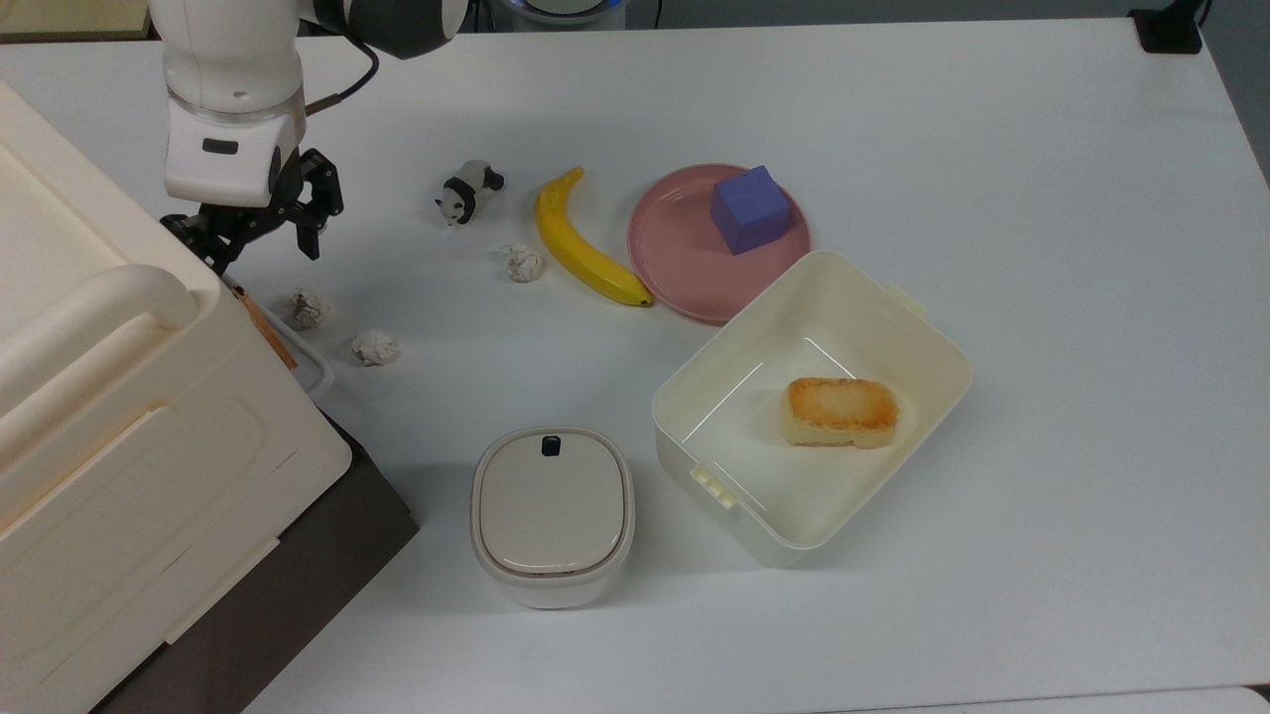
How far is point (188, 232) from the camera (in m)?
0.655
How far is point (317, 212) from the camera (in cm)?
76.1
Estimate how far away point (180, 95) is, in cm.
57.5
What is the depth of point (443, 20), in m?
0.600
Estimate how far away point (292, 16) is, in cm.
55.8
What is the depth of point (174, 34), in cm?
53.2
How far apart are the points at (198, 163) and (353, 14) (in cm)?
14.1
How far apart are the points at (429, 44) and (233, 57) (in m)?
0.130
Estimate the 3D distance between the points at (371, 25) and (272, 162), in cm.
11.3
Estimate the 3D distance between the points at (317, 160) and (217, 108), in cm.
15.4
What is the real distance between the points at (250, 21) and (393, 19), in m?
0.093
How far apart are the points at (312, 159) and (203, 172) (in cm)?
16.1
